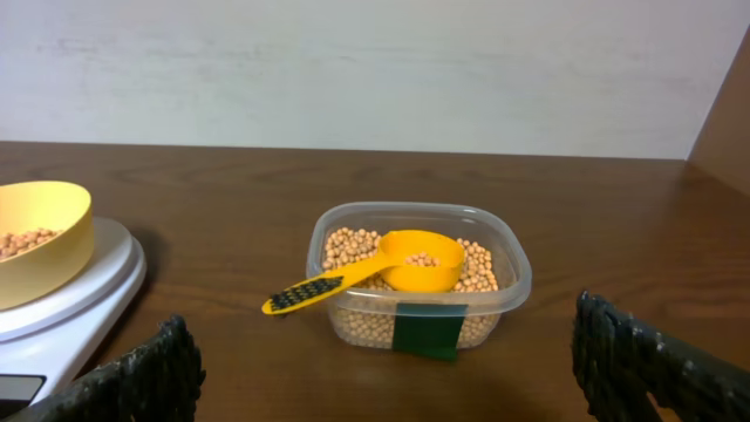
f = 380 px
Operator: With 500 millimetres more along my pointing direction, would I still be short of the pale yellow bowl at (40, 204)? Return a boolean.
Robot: false
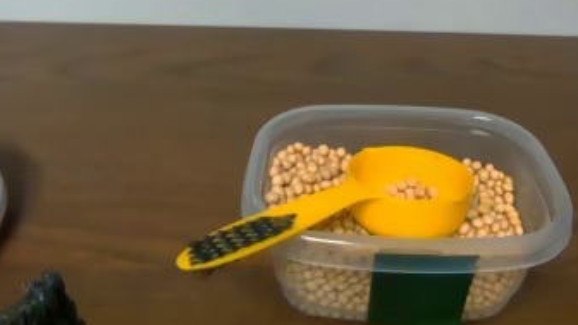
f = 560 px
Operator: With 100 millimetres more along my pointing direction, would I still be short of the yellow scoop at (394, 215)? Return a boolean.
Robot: true
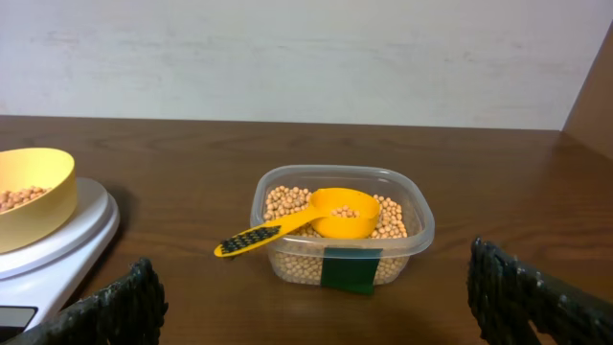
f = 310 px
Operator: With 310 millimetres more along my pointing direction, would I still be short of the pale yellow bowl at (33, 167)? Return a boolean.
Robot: false
